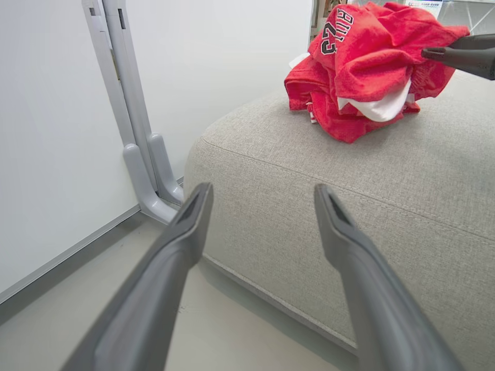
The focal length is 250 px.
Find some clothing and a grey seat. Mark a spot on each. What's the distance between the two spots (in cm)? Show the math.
Clothing: pixel (364, 56), depth: about 25.4 cm
Grey seat: pixel (416, 170), depth: about 27.7 cm
Difference across the image: about 13.3 cm
Depth difference = 27.7 - 25.4 = 2.3 cm
Distance = sqrt(difference across the image^2 + depth difference^2) = sqrt(13.3^2 + 2.3^2) = 13.5 cm
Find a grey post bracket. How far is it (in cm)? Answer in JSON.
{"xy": [132, 103], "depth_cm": 54.6}
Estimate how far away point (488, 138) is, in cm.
31.7
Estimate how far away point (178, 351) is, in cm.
42.3
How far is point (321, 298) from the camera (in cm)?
32.5
